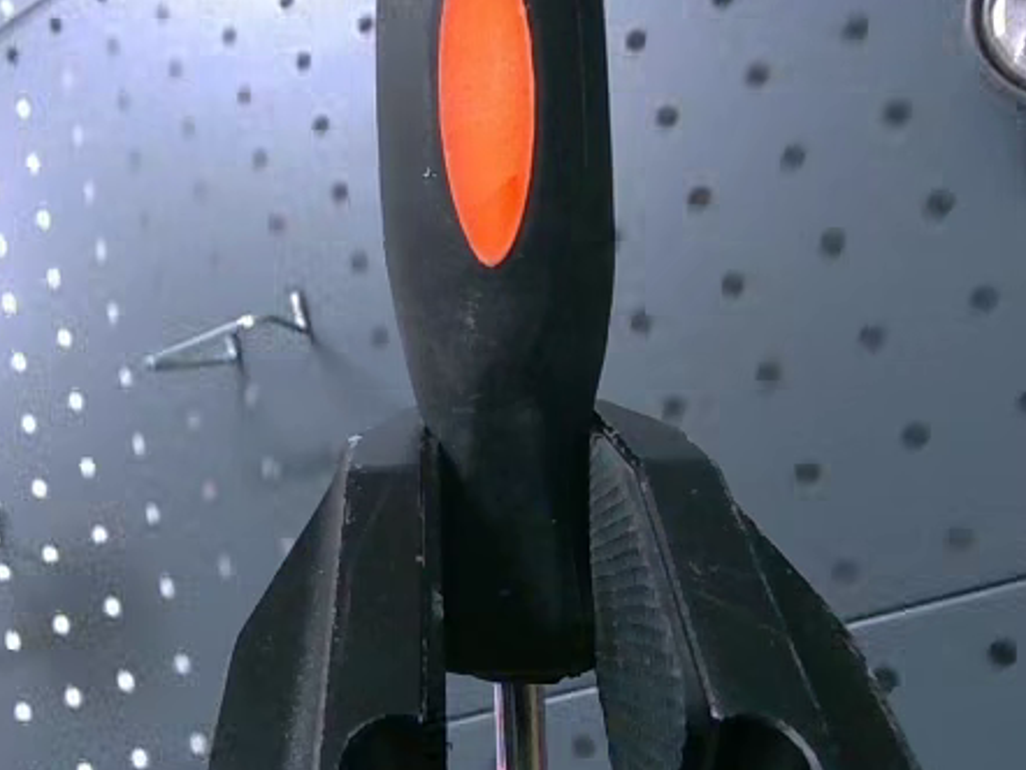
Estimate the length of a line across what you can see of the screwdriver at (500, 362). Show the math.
True size ≈ 1.9 cm
Endpoints: (408, 367), (602, 357)
Size in the image = √((602 − 408)² + (367 − 357)²) = 194 px
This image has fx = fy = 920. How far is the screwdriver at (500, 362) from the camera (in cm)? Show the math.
Depth = focal length × true size ÷ size in the image = 920 × 1.9 ÷ 194 = 9.0 cm
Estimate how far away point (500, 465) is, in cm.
8.9
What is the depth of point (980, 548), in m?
0.21
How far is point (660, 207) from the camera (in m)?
0.26
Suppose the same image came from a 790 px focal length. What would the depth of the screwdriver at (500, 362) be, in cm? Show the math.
Depth = focal length × true size ÷ size in the image = 790 × 1.9 ÷ 194 = 7.7 cm
